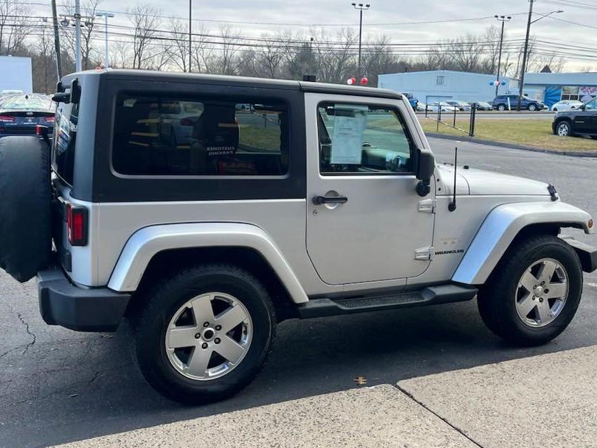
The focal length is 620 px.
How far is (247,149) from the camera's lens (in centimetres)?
365

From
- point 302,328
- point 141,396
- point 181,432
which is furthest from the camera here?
point 302,328

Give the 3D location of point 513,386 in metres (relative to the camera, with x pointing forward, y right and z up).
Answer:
(3.81, 1.33, -1.00)

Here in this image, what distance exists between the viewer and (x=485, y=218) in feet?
14.6

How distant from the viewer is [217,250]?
3615mm

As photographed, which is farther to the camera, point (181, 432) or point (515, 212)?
point (515, 212)

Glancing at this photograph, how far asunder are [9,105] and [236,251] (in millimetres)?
12946

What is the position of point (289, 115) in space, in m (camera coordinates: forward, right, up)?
(3.75, -0.05, 0.66)

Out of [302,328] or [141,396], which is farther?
[302,328]

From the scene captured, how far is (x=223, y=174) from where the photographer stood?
3585mm

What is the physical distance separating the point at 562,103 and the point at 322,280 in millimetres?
60258

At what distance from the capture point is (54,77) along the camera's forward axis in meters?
71.7

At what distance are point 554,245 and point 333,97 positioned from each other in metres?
1.96

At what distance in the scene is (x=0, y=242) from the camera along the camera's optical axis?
359 cm

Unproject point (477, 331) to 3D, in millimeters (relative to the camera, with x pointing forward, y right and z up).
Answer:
(4997, 1446, -872)

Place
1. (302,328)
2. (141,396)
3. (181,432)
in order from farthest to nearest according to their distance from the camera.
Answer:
(302,328), (141,396), (181,432)

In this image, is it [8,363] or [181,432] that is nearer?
[181,432]

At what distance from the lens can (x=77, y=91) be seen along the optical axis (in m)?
3.53

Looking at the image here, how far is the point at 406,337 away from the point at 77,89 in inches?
118

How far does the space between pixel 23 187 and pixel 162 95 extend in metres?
0.99

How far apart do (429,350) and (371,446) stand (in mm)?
1641

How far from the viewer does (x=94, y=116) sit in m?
3.29

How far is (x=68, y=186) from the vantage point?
366 cm
